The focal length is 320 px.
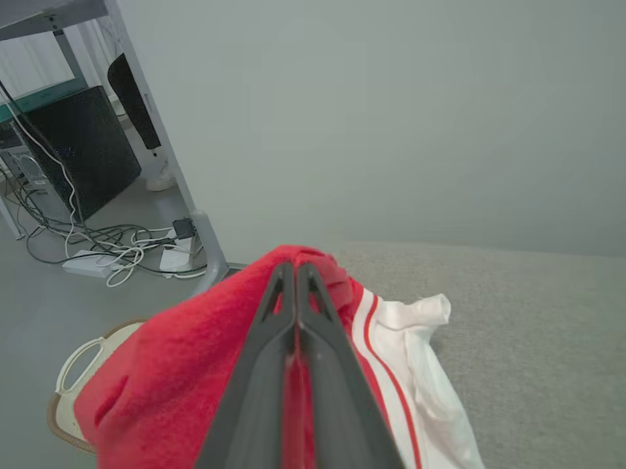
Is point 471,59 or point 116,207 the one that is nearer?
point 471,59

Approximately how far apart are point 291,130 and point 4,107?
2.879 ft

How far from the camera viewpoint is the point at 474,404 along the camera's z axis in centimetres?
19.8

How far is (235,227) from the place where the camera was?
0.766 m

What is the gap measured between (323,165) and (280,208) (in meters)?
0.144

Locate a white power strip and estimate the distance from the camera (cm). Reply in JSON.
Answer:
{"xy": [85, 264], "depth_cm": 93.4}

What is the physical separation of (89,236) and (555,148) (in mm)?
1294

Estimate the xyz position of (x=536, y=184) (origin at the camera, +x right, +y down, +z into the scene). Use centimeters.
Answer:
(35.7, -8.0, 51.4)

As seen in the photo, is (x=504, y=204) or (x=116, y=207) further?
(x=116, y=207)

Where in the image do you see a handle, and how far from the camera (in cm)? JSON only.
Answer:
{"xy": [79, 365], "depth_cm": 53.5}

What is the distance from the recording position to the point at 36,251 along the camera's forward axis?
103.7cm

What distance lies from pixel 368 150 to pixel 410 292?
33.4cm

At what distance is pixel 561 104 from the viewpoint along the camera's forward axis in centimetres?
44.5

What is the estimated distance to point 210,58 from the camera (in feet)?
1.785

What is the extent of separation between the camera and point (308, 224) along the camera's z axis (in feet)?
2.268

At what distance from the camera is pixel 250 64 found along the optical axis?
532 mm

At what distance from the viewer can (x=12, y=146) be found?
94.6cm

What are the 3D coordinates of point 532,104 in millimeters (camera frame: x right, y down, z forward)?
(309, -184, 455)

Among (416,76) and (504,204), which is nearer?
(416,76)
